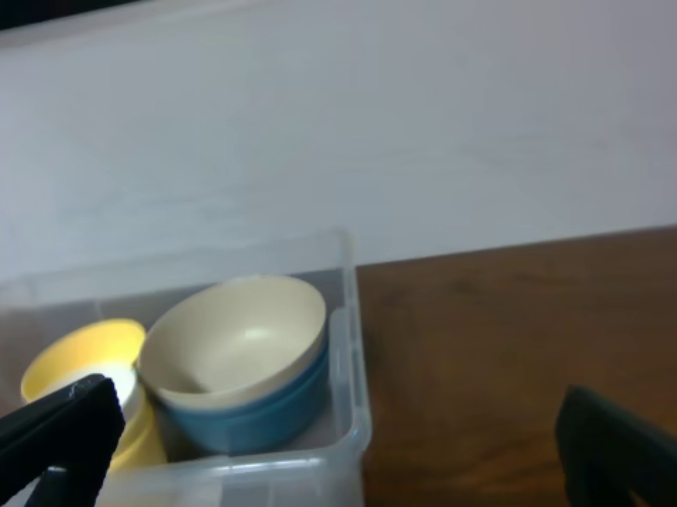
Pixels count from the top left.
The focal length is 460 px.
In the real scene, the point at column 302, row 485 and the point at column 638, row 172 are separated by 57.2 centimeters, point to point.
From where the picture was taken, the point at column 590, row 182 is about 58.9 centimeters away.
Relative to the camera, the point at column 96, row 478 sits at a depth of 9.0 centimeters.
In this image, the depth of the point at column 302, row 485 is roughly 23.9 centimeters.
The distance from the camera to the point at column 202, row 175 comes out to 59.1 centimeters.
The point at column 153, row 28 is at a depth of 51.2 centimeters.
From the viewpoint of this photo, the point at column 547, row 176 is 58.7 centimeters away.
